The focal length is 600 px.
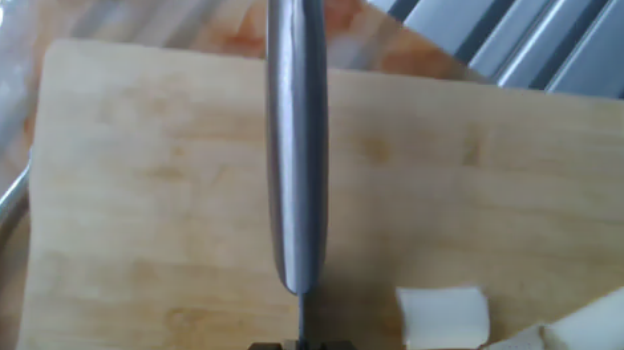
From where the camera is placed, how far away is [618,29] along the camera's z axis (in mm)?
310

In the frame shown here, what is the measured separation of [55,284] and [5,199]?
4.9cm

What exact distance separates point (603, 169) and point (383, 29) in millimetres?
126

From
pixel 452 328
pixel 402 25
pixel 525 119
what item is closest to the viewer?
pixel 452 328

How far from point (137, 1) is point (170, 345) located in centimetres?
16.8

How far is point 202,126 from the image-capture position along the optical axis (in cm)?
28.0

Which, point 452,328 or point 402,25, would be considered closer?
point 452,328

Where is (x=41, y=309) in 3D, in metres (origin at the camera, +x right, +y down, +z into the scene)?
(-0.123, 0.062, 0.276)

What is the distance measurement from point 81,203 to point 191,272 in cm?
6.0

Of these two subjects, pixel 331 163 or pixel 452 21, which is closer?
pixel 331 163

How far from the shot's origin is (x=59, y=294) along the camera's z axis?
10.86 inches

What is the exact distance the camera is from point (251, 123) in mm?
281

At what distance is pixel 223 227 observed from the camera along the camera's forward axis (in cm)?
27.8

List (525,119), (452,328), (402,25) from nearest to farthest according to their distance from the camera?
(452,328), (525,119), (402,25)

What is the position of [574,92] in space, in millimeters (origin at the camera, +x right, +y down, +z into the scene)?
(134, -42, 307)

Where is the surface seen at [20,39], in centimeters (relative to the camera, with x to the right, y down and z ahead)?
(-14.4, -6.7, 29.9)

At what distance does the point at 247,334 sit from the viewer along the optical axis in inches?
10.91

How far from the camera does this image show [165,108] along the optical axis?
0.920 ft

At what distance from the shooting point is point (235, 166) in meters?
0.280

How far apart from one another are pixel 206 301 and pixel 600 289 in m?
0.184

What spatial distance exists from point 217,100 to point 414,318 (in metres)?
0.135

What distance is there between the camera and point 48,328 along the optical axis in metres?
0.275

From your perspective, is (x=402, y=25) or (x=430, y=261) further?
(x=402, y=25)
